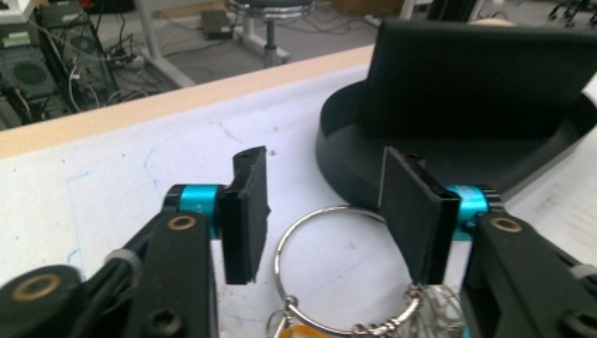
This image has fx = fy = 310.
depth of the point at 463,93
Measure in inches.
about 10.1 inches
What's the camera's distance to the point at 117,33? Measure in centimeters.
about 186.5 centimeters
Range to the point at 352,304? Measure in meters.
about 0.170 meters
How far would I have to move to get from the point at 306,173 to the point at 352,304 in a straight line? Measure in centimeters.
about 10.4 centimeters
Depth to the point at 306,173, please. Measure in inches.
about 9.5 inches
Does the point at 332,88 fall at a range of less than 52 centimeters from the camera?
yes
